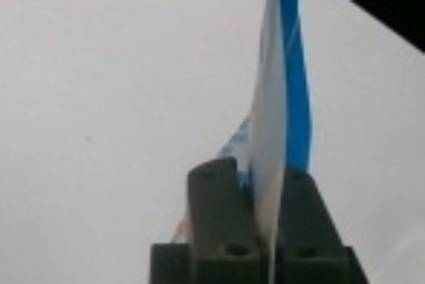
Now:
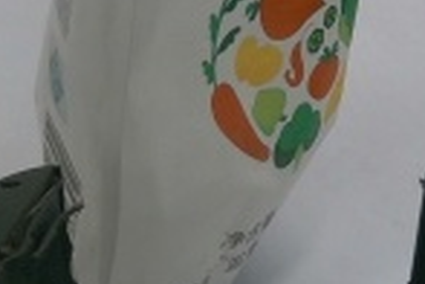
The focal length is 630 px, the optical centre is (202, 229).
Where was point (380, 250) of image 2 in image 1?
out of view
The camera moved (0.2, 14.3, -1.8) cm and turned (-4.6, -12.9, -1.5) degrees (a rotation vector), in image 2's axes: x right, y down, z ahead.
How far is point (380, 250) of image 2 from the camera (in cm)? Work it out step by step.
In image 1: out of view, so can't triangulate
Depth by eye ≈ 18.0 cm
